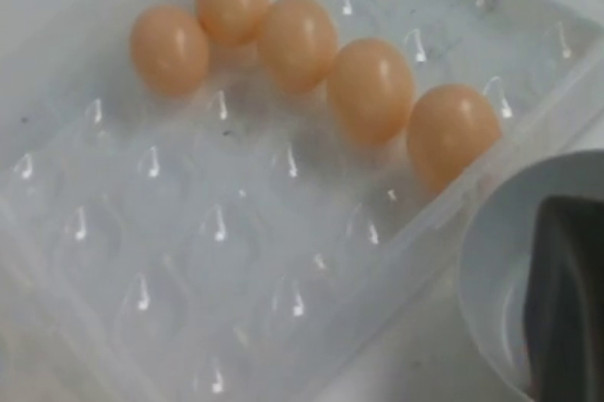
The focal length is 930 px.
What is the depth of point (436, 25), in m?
0.524
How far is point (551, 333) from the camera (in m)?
0.110
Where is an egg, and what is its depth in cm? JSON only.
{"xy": [368, 82], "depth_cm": 44.0}
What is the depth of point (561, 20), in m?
0.504
